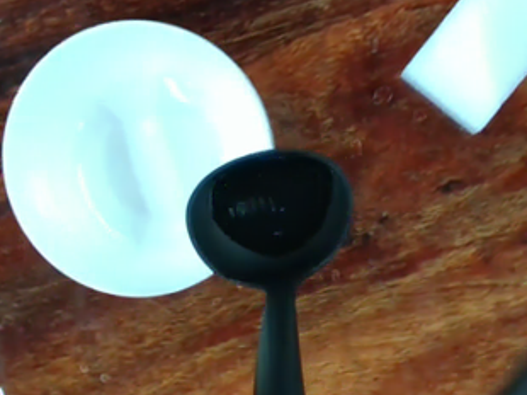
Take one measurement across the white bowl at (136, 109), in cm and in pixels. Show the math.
Actual size ≈ 18.2 cm
Opposite edges: (68, 274), (188, 32)
Size in pixels = √((188 - 68)² + (274 - 32)²) = 270 px
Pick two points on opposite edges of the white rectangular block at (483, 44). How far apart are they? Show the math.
Actual size ≈ 6.9 cm
Opposite edges: (447, 15), (524, 77)
Size in pixels = √((524 - 447)² + (77 - 15)²) = 99 px
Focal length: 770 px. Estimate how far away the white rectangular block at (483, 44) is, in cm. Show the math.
Distance from the camera = focal length × actual size / size in pixels = 770 × 6.9 / 99 = 53.7 cm
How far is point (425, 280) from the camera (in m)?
0.586
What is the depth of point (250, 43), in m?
0.581
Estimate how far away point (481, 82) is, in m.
0.541
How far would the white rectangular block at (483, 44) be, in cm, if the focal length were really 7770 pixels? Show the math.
Distance from the camera = focal length × actual size / size in pixels = 7770 × 6.9 / 99 = 541.5 cm
